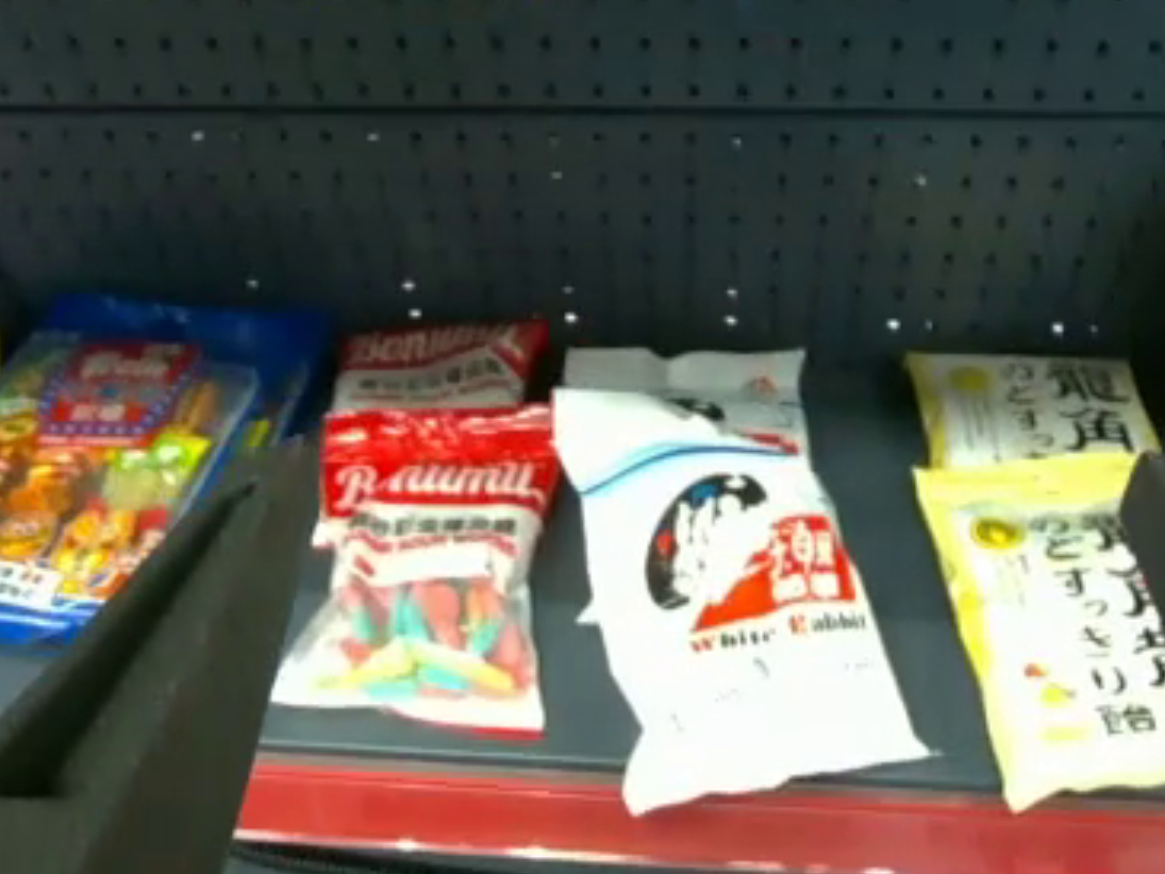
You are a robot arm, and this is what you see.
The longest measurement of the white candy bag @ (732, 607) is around 5.8 inches.
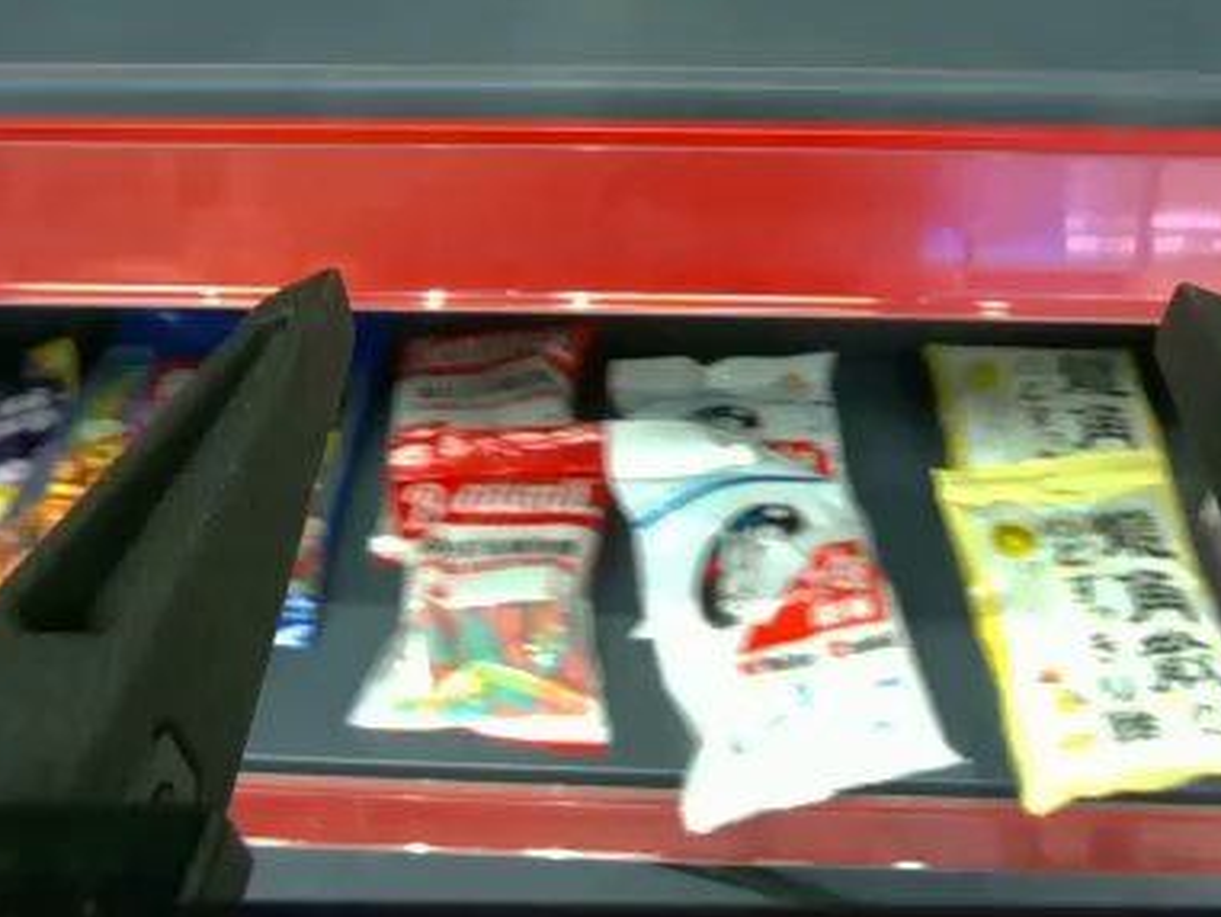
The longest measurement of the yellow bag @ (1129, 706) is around 6.0 inches.
